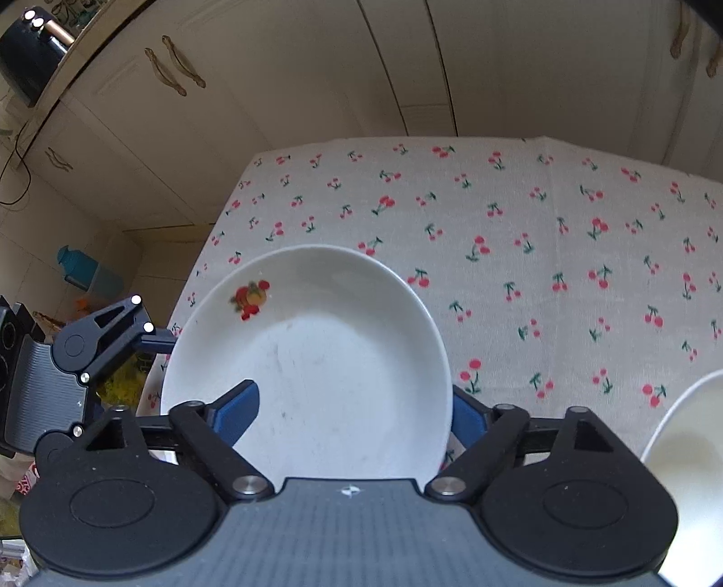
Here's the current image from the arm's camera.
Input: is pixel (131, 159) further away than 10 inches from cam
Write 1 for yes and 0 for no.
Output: 1
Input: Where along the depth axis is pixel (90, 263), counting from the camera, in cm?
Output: 114.4 centimetres.
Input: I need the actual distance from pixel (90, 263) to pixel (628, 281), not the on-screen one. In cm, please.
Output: 165.0 centimetres.
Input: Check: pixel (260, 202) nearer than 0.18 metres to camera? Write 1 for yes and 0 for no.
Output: 0
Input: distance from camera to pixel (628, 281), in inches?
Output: 5.7 inches.
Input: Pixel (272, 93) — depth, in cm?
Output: 49.2 centimetres.
